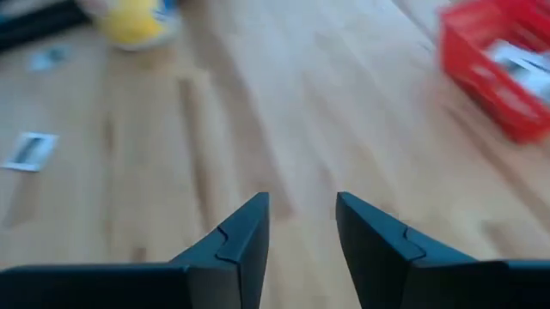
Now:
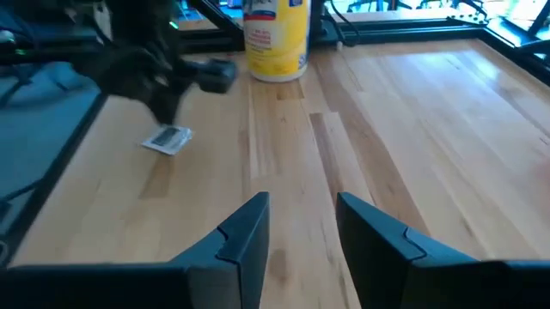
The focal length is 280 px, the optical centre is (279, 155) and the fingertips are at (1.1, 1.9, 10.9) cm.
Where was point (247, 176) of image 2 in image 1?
[112, 176]
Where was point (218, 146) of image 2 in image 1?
[83, 147]
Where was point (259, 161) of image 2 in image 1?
[124, 154]
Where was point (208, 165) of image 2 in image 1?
[73, 173]
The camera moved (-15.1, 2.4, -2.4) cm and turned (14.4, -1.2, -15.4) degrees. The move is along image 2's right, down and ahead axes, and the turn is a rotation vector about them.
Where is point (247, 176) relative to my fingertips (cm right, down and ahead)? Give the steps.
In image 1: (112, 176)
Lens distortion: small
Corrected for the turn = (112, 176) rotated by (-14.4, 1.2, 15.4) degrees = (106, 202)
Disparity in x = 106 − 247 = -141 px
Pixels from centre = 106 − 279 = -173 px
Depth = (focal length × move right − pixels from centre × move ahead) / disparity = (280 × (-15.1) − (-173) × (-2.4)) / (-141) = (-4228 − 415.2) / (-141) = -4643.2 / (-141) = 32.9 cm
Right of the camera = (x − centre x) × depth / focal length = (247 − 279) × 32.9 / 280 = -3.8 cm
Down from the camera = (y − centre y) × depth / focal length = (176 − 155) × 32.9 / 280 = 2.5 cm
Offset = (right, down, depth) − fingertips = (-3.8, 2.5, 32.9) − (1.1, 1.9, 10.9) = (-4.9, 0.6, 22.0) cm
Between the fingers? no
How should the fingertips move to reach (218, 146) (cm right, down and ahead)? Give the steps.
In image 1: (83, 147)
Lens distortion: small
Corrected for the turn = (83, 147) rotated by (-14.4, 1.2, 15.4) degrees = (91, 166)
Disparity in x = 91 − 218 = -127 px
Pixels from centre = 91 − 279 = -188 px
Depth = (focal length × move right − pixels from centre × move ahead) / disparity = (280 × (-15.1) − (-188) × (-2.4)) / (-127) = (-4228 − 451.2) / (-127) = -4679.2 / (-127) = 36.8 cm
Right of the camera = (x − centre x) × depth / focal length = (218 − 279) × 36.8 / 280 = -8.0 cm
Down from the camera = (y − centre y) × depth / focal length = (146 − 155) × 36.8 / 280 = -1.2 cm
Offset = (right, down, depth) − fingertips = (-8.0, -1.2, 36.8) − (1.1, 1.9, 10.9) = (-9.1, -3.1, 25.9) cm
Between the fingers? no
